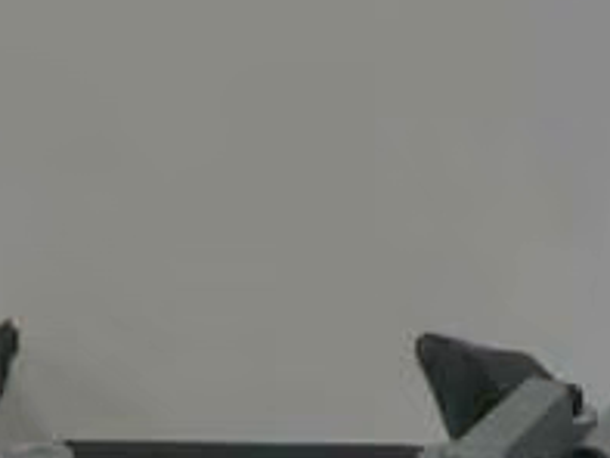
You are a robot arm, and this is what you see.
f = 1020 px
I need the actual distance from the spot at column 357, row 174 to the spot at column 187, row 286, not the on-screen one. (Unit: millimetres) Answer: Around 141 millimeters.
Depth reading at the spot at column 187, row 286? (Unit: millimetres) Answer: Around 712 millimeters.
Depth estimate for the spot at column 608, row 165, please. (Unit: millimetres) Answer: Around 679 millimeters.
